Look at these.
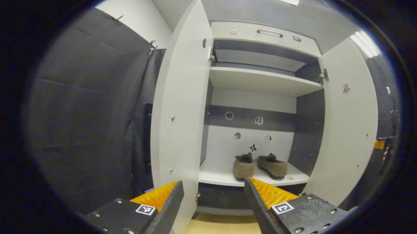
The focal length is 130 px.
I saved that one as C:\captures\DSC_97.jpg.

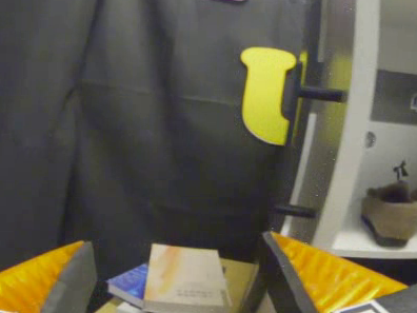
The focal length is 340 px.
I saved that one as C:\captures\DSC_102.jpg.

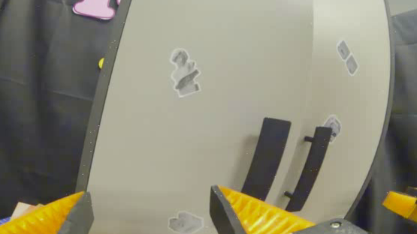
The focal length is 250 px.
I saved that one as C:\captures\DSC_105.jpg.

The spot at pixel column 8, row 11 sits 64 cm from the camera.
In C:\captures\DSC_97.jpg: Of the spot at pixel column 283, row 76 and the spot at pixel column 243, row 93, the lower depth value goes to the spot at pixel column 283, row 76.
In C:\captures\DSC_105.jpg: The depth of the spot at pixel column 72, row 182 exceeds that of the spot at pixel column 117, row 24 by 51 cm.
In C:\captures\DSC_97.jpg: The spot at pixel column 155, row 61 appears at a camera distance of 105 cm.
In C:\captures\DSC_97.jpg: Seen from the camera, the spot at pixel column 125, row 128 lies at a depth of 85 cm.
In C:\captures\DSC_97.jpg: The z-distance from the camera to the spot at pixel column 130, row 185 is 79 cm.
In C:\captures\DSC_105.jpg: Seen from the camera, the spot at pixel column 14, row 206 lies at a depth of 73 cm.
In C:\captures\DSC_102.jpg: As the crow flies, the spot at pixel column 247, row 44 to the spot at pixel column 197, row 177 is 50 cm.
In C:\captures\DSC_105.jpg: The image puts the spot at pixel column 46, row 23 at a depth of 73 cm.
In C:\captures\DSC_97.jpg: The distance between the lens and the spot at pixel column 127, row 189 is 74 cm.
